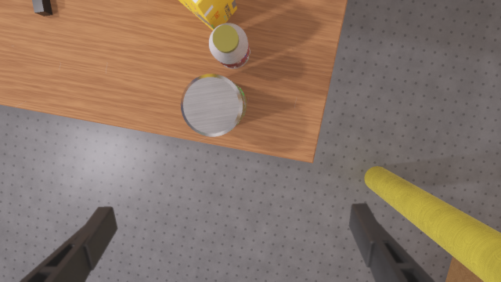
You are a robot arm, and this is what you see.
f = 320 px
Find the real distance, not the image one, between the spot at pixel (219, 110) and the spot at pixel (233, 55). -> Roughly 7 centimetres
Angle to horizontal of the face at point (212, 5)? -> Roughly 90 degrees
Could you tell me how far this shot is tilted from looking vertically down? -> Roughly 7 degrees
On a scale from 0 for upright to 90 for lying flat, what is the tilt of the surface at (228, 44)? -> Roughly 90 degrees
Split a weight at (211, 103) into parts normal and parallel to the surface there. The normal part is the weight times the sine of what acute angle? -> Roughly 90 degrees
